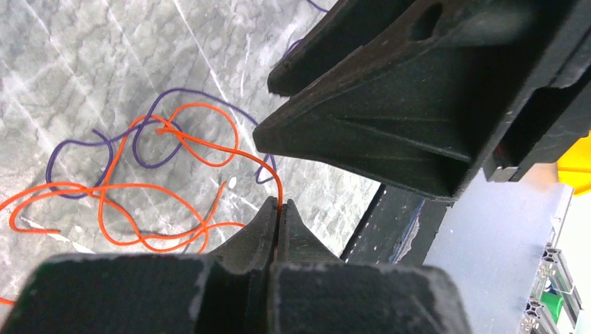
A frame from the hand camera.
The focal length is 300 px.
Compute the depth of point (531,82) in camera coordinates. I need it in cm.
6.6cm or so.

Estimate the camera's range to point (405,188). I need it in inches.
Point (405,188) sits about 4.3in away.

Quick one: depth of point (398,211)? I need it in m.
The depth is 0.333m.

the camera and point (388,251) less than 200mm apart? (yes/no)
No.

